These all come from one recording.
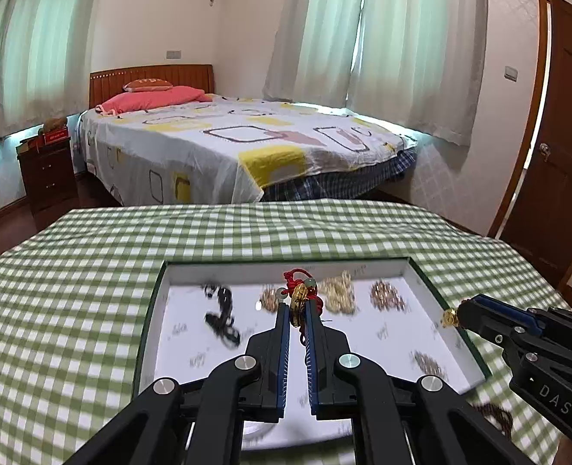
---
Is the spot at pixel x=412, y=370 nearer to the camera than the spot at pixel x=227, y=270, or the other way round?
The spot at pixel x=412, y=370.
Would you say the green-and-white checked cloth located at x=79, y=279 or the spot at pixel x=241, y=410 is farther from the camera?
The green-and-white checked cloth located at x=79, y=279.
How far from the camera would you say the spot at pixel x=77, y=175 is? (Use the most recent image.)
About 1662 mm.
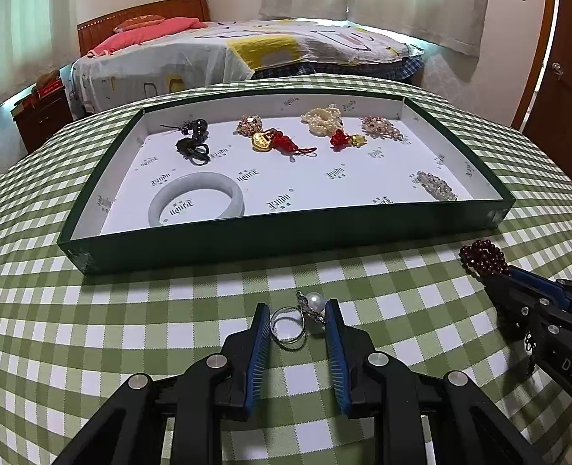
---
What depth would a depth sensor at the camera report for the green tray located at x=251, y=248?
About 145 mm.
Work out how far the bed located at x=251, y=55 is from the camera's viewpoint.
About 494 mm.
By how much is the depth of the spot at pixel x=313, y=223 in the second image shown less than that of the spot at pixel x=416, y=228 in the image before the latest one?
388 mm.
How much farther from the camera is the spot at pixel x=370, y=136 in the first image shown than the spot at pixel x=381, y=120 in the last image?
1004 mm.
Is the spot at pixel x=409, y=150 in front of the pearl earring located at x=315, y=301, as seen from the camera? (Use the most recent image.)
No.
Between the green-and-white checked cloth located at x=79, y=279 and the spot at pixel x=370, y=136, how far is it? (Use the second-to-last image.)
About 1356 mm.
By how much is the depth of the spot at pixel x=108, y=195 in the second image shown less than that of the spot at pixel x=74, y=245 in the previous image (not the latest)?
160 mm.
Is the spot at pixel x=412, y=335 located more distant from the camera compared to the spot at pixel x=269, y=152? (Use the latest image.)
No.
